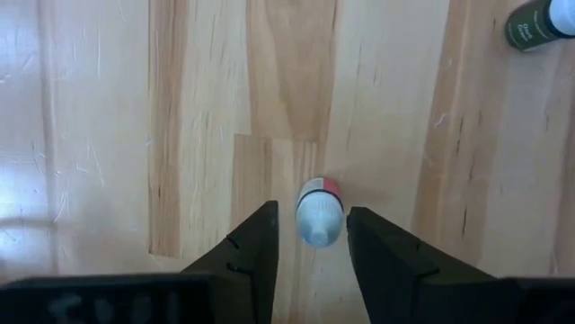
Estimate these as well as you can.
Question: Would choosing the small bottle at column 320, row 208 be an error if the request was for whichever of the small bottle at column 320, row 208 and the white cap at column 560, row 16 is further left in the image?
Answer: no

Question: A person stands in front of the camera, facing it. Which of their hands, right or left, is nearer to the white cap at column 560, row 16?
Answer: left

